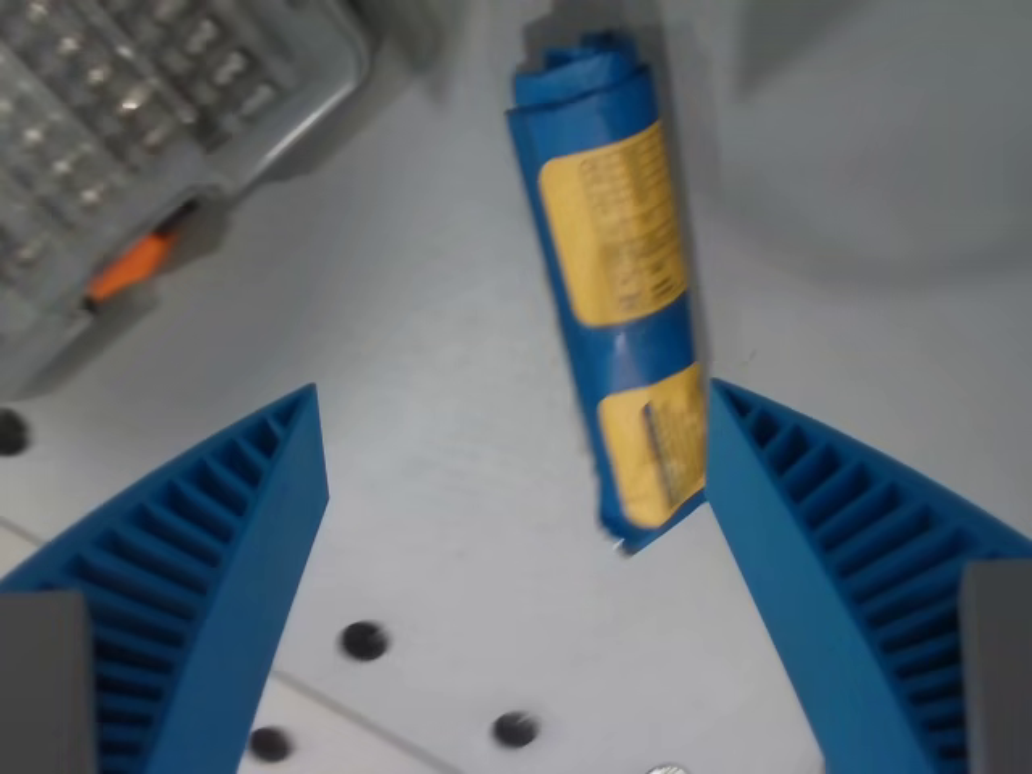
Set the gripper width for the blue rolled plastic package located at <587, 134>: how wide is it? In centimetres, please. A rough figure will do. Roughly 4 cm
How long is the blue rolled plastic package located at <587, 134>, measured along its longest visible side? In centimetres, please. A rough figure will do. Roughly 14 cm
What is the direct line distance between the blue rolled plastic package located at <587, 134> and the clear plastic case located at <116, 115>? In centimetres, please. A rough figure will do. Roughly 12 cm
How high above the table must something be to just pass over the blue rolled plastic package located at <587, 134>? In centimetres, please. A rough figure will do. Roughly 3 cm
